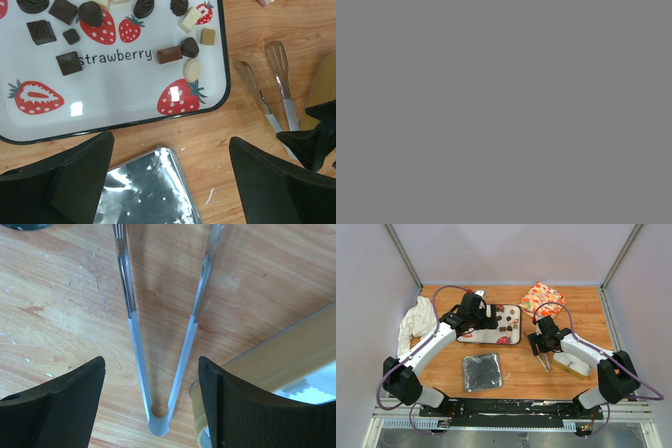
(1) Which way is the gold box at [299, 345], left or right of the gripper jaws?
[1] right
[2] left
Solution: [1] right
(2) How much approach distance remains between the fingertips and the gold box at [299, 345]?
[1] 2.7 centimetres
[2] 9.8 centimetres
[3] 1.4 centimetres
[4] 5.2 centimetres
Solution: [3] 1.4 centimetres
